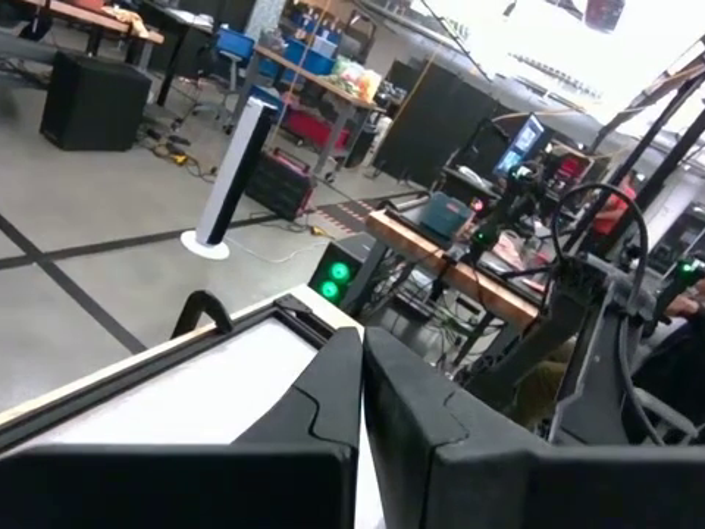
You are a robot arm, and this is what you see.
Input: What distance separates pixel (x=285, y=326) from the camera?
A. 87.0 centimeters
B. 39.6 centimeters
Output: A
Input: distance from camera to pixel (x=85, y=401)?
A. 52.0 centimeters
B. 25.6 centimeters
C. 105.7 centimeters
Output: A
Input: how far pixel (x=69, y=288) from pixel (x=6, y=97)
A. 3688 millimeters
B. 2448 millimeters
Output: B
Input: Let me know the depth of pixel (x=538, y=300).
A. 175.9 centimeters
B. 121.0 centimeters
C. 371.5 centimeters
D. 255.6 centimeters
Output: A
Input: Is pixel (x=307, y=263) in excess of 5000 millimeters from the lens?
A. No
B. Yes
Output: A
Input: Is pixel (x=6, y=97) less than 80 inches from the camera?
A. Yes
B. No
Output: B
